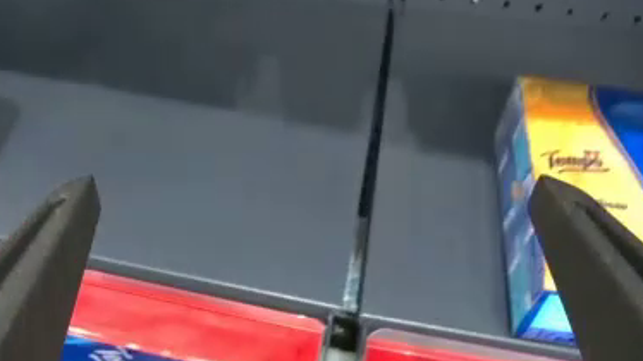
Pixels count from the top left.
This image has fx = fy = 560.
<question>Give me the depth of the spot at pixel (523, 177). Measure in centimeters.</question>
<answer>30.4</answer>
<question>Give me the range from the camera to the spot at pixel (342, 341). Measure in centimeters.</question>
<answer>29.4</answer>
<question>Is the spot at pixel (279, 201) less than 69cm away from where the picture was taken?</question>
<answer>Yes</answer>
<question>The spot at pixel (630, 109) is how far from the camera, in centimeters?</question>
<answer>33.3</answer>
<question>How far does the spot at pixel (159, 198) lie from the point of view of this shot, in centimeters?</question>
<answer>32.6</answer>
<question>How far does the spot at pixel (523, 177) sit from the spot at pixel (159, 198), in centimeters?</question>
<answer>20.1</answer>
